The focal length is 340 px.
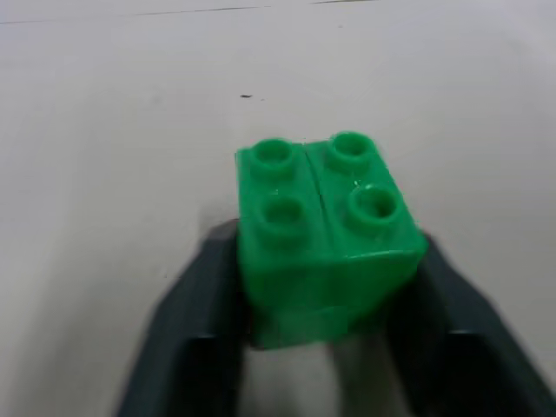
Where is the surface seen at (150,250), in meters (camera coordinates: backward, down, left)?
(-0.112, 0.013, 0.042)

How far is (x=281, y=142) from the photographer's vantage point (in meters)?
0.078

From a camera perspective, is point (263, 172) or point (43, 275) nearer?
point (263, 172)

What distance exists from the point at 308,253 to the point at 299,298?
0.012 metres

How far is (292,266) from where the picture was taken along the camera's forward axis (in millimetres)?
63

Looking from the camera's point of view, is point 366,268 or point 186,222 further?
point 186,222

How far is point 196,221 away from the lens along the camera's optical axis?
4.71 inches

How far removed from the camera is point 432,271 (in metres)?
0.069

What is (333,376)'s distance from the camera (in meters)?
0.085

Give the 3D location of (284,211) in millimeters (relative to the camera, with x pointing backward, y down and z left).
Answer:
(-70, 0, -1)

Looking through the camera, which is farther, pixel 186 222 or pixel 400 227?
pixel 186 222

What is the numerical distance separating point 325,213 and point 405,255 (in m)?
0.017

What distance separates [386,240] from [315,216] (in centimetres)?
1.4

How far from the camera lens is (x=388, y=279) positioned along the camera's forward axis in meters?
0.070

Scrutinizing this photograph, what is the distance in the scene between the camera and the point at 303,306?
73mm

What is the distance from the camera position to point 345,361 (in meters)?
0.087

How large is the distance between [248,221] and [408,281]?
0.118 feet

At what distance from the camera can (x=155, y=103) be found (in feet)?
0.517

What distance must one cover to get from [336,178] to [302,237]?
18 millimetres

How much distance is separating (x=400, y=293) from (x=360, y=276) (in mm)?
13

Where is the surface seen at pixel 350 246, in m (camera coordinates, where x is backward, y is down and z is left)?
(-0.065, 0.007, -0.014)
